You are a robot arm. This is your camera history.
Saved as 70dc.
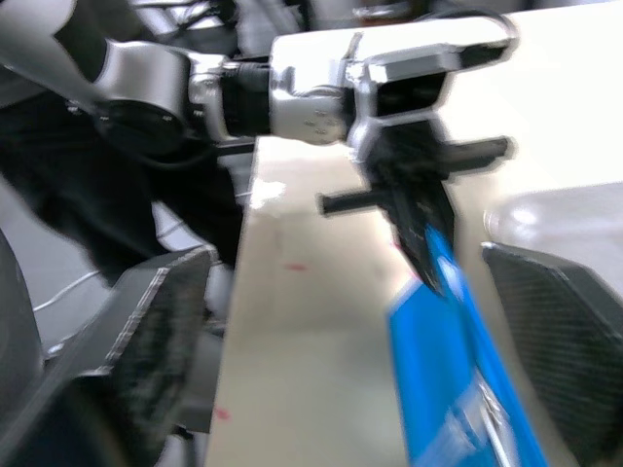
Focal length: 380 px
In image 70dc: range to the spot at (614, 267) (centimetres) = 25.1
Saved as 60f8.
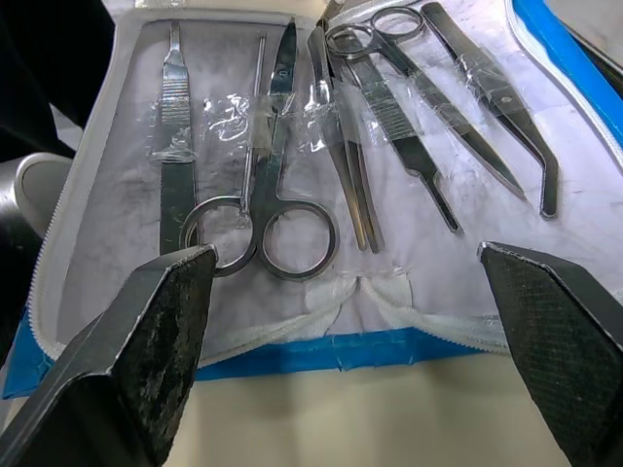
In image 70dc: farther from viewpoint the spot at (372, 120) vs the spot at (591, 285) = spot at (372, 120)
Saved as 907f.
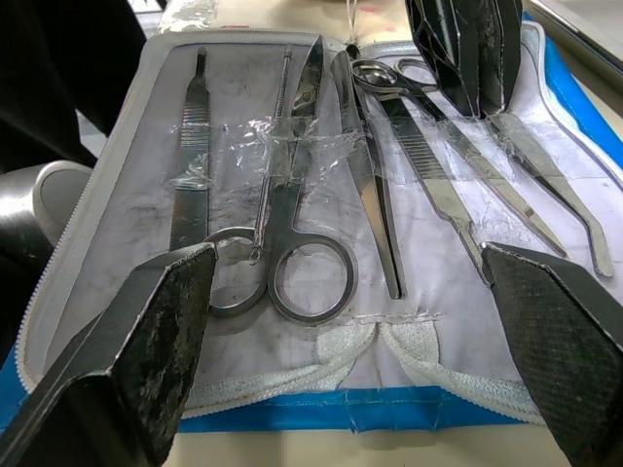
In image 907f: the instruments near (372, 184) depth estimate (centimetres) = 11.4
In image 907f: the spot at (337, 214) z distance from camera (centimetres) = 11.0
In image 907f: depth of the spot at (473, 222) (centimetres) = 10.3
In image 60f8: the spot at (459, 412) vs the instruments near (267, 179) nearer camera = spot at (459, 412)
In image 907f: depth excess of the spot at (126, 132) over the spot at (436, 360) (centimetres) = 5.9
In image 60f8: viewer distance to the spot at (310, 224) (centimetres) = 10.8
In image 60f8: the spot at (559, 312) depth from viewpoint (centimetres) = 6.9
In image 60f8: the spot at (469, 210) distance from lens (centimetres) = 10.4
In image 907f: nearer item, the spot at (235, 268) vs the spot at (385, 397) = spot at (385, 397)
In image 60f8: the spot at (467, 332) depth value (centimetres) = 8.5
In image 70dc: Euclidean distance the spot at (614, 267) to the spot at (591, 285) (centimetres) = 24.0
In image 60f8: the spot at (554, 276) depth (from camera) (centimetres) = 7.1
